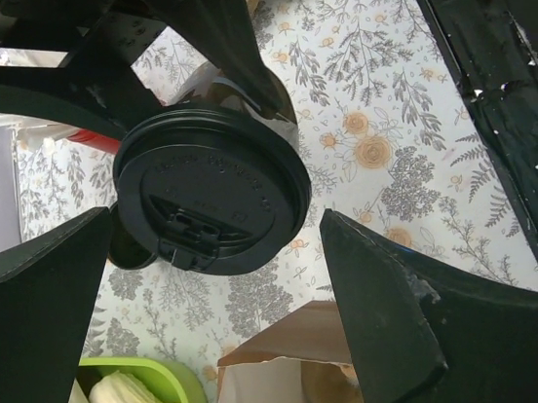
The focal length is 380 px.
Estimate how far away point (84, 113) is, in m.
0.19
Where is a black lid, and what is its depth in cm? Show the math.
Position in the image: (214, 189)
Endpoints: (126, 139), (291, 238)
Size in pixels = sqrt((291 - 126)^2 + (238 - 139)^2) = 192 px
Real size ≈ 8.2 cm
Distance = focal length * real size / size in pixels = 380 * 8.2 / 192 = 16.2 cm
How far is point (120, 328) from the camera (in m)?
0.56
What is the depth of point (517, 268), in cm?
37.8
